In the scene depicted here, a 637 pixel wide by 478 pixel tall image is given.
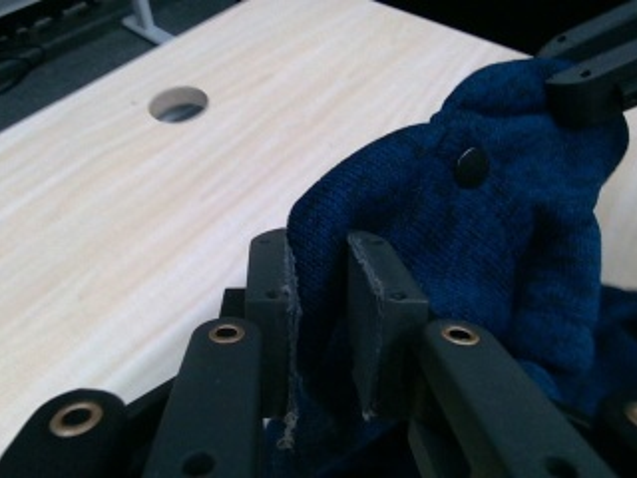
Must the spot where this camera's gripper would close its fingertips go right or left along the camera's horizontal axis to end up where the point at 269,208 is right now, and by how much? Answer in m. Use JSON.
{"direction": "left", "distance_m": 0.032}

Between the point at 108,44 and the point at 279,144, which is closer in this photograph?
the point at 279,144

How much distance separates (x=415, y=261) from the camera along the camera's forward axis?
11.7 centimetres

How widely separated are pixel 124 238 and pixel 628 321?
278 mm

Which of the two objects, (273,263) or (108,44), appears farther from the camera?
(108,44)

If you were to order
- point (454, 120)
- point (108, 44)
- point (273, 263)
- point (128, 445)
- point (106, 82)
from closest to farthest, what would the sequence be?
1. point (128, 445)
2. point (273, 263)
3. point (454, 120)
4. point (106, 82)
5. point (108, 44)

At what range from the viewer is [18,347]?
221 mm

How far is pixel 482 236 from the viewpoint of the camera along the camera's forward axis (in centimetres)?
13.3

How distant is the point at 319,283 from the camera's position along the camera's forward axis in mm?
95

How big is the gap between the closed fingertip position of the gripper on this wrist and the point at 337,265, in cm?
1.7

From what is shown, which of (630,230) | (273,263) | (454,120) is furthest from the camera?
(630,230)

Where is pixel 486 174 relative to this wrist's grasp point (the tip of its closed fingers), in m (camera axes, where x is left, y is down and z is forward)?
(-0.054, -0.028, 0.028)

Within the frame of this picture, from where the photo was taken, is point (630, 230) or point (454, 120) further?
point (630, 230)

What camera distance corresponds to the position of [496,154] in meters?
0.14

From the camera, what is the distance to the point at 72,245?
0.861ft

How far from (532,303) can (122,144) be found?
0.974 feet

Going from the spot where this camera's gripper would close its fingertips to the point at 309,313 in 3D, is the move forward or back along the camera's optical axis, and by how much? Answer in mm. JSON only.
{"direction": "back", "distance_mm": 19}

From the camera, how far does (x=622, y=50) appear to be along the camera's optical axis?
151 millimetres

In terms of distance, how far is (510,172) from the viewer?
147 millimetres

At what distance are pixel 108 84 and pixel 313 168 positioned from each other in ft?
0.68

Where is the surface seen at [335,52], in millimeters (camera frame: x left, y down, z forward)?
(-15, -172, 403)

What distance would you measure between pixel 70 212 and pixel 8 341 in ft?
0.31

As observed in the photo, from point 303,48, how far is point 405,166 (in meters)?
0.34

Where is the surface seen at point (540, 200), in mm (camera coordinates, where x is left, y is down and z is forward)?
(-72, -13, 148)

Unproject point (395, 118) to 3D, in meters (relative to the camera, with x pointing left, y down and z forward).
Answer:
(-0.060, -0.095, 0.348)

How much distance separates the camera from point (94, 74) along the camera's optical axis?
4.916 ft

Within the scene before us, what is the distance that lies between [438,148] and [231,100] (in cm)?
26.3
